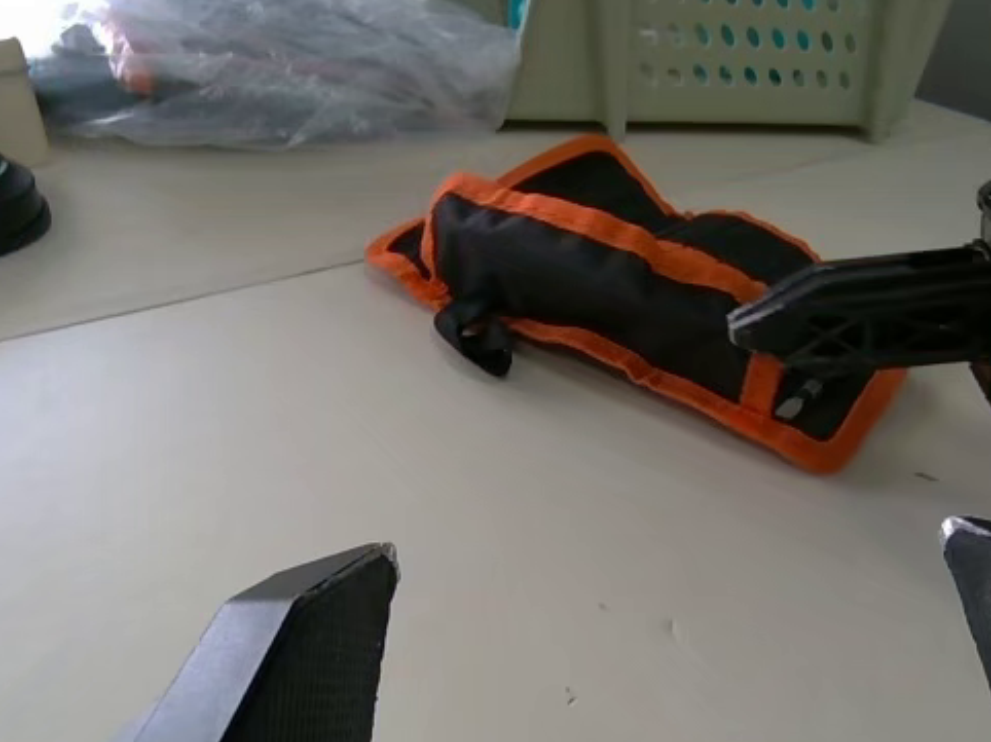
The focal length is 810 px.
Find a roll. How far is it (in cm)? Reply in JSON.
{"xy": [595, 276], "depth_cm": 27.1}
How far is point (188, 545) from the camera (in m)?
0.205
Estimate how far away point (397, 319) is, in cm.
30.7
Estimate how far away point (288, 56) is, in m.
0.418
